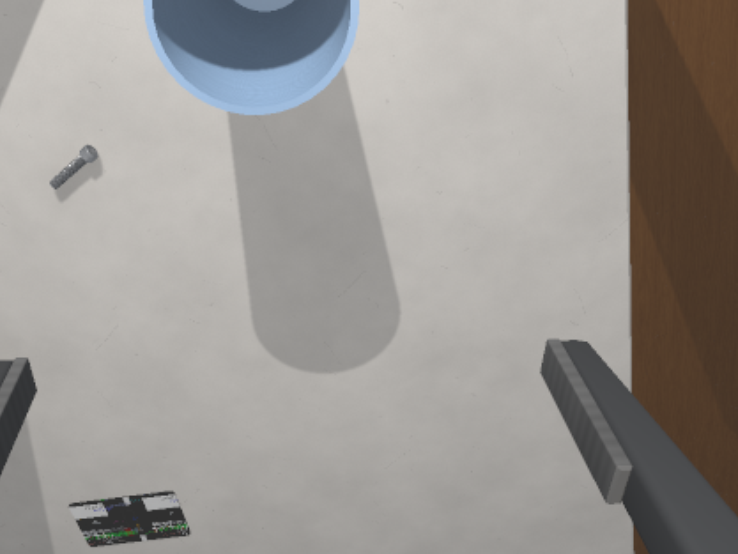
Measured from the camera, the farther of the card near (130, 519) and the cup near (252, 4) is the card.
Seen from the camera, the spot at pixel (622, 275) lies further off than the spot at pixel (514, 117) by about 6.7 cm.
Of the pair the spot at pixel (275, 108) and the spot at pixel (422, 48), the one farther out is the spot at pixel (422, 48).
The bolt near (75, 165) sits 36.5 cm from the camera.
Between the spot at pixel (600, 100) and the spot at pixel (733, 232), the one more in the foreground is the spot at pixel (600, 100).
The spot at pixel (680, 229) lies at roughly 134.5 cm from the camera.
